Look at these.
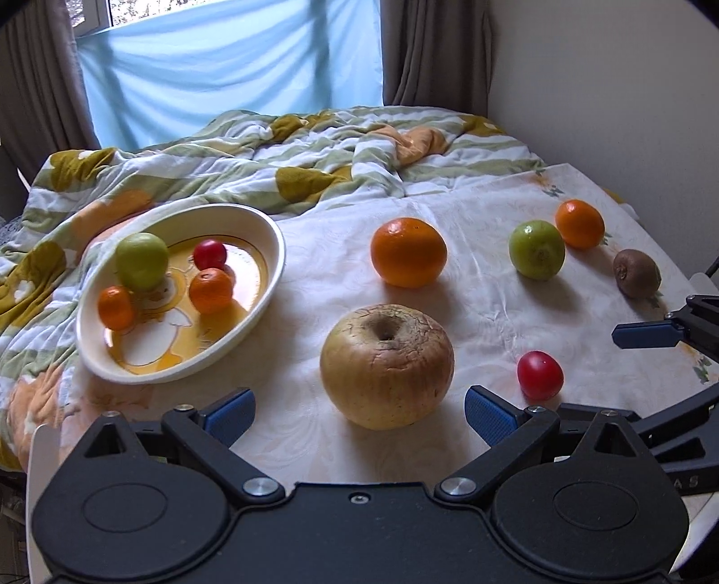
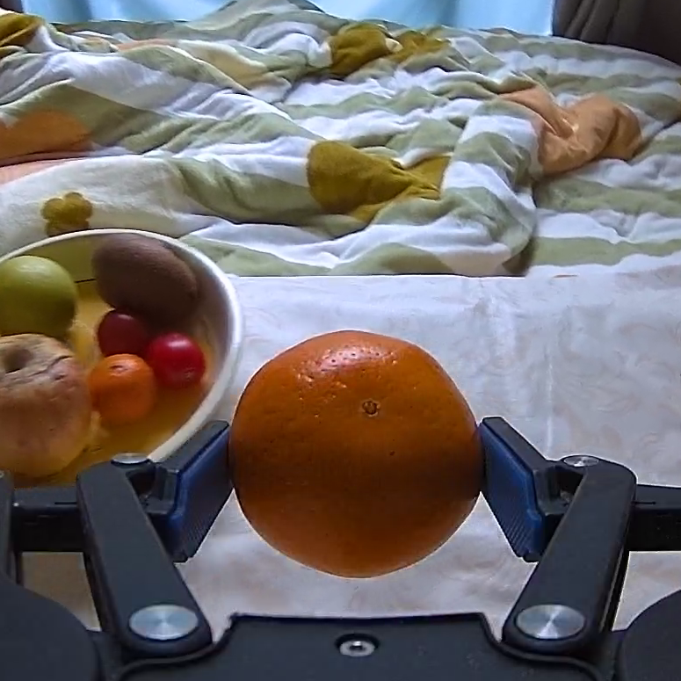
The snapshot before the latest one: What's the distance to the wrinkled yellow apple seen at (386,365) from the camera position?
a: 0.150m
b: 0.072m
a: 0.150m
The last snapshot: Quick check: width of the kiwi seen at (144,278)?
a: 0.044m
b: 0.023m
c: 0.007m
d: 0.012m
a: 0.044m
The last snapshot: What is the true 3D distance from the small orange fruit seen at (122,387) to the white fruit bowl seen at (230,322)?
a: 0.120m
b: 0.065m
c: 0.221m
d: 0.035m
b: 0.065m
